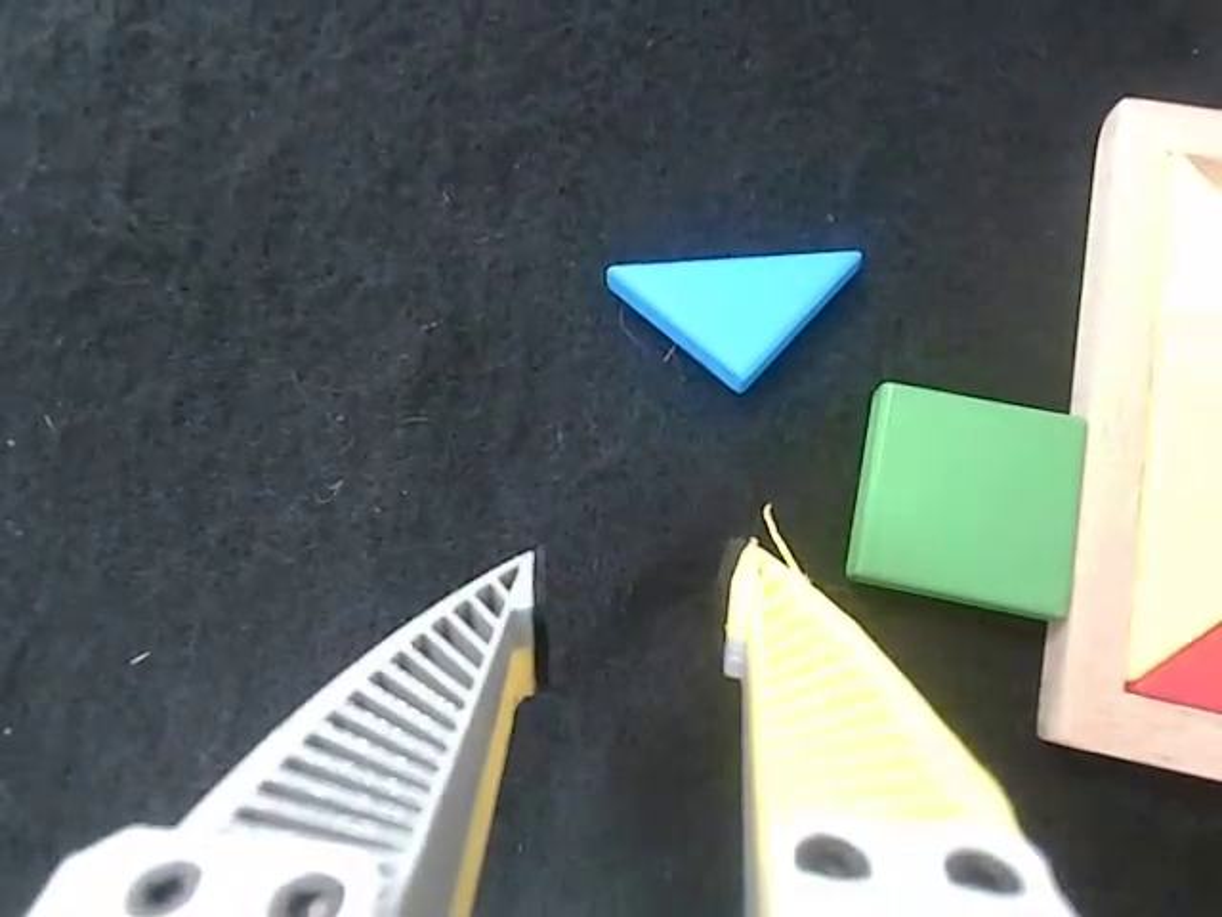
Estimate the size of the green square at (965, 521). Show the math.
Real span ~ 3.5 cm
Edges: (951, 601), (987, 400)
Span in pixels = sqrt((987 - 951)**2 + (601 - 400)**2) = 204 px
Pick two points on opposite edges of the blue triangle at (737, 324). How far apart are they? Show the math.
Real span ~ 2.6 cm
Edges: (733, 256), (742, 391)
Span in pixels = sqrt((742 - 733)**2 + (391 - 256)**2) = 135 px
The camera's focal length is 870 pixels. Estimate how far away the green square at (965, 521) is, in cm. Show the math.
Depth = focal length * real span / span in pixels = 870 * 3.5 / 204 = 14.9 cm
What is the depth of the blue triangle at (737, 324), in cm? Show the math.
Depth = focal length * real span / span in pixels = 870 * 2.6 / 135 = 16.8 cm
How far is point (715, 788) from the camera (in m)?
0.15
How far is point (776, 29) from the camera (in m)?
0.18
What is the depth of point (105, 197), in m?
0.19
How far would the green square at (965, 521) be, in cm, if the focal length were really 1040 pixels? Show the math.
Depth = focal length * real span / span in pixels = 1040 * 3.5 / 204 = 17.8 cm
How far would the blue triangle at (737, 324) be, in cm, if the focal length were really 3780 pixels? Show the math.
Depth = focal length * real span / span in pixels = 3780 * 2.6 / 135 = 72.8 cm
